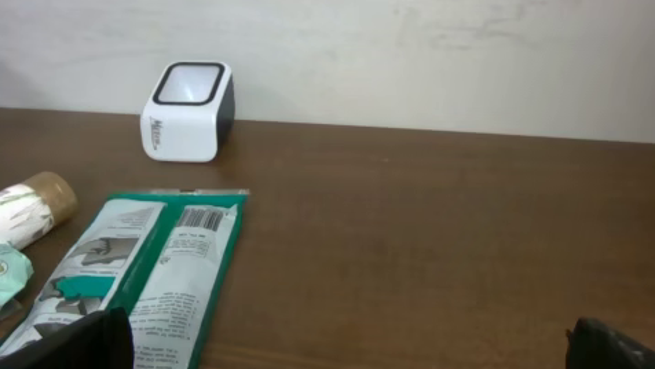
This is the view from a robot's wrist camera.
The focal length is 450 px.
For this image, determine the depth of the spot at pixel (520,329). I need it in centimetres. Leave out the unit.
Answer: 31.3
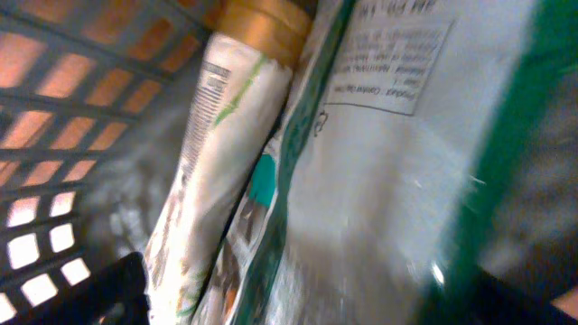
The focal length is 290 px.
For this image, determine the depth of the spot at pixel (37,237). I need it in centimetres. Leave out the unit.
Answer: 19.3
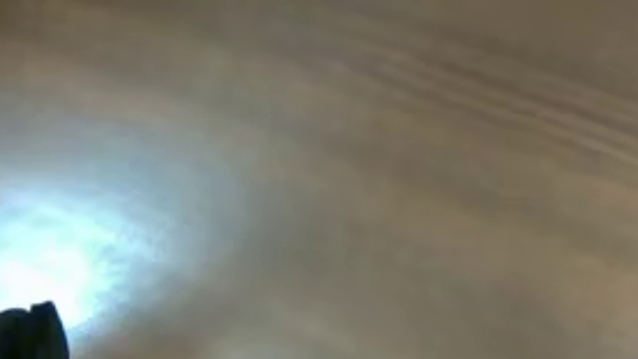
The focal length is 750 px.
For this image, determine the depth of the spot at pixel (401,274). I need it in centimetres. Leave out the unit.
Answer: 49.3
